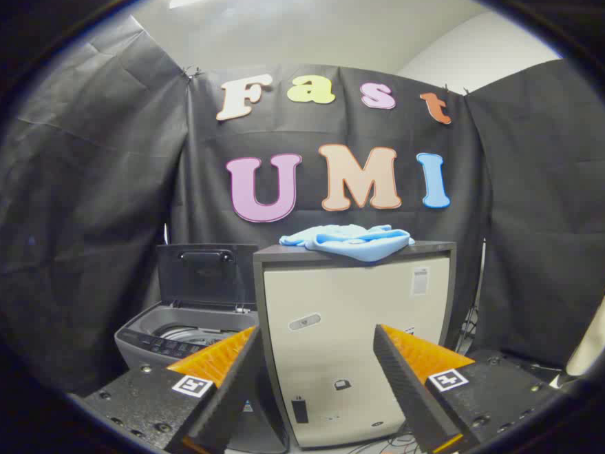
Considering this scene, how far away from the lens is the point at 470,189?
864 millimetres

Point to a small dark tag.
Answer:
(299, 410)

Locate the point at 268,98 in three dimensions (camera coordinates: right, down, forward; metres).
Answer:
(-0.165, -0.666, 0.854)

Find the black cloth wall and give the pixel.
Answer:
[80, 209]

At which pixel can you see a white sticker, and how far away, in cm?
[420,282], 35.0 cm

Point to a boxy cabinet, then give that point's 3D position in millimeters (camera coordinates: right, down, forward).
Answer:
(349, 339), at (79, 225, 340)

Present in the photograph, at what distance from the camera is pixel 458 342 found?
2.934 ft

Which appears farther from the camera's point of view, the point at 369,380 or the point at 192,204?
the point at 192,204

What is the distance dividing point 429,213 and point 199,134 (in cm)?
107.8

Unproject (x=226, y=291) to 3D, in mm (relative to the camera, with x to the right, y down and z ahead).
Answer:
(-227, 213, 615)

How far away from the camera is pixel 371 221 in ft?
2.77

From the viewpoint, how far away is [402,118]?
872mm

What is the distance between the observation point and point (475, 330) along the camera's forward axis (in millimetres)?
901

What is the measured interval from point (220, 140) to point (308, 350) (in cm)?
91.7

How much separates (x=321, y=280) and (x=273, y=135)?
2.429ft

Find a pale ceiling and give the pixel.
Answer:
(315, 29)

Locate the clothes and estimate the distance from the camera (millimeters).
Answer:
[349,241], 352 millimeters

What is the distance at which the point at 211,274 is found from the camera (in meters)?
0.61

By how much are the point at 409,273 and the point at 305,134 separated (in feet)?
2.43

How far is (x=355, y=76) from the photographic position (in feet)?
2.89

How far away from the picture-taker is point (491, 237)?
0.88m

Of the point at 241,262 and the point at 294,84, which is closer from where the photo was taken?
the point at 241,262

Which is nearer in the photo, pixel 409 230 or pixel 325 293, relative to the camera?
pixel 325 293
